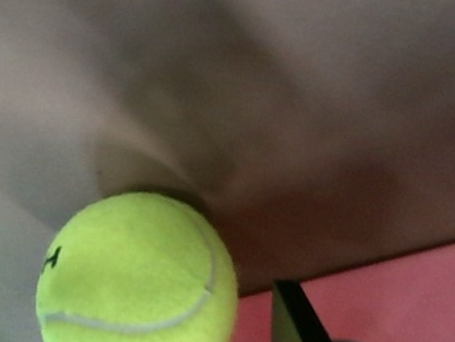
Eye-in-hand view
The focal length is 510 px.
Where along the depth axis is the tennis ball, counting from the camera?
=> 5.5 in
How big is the sideways gap from the hand to the tennis ball, and which way?
=> Right by 0.2 in
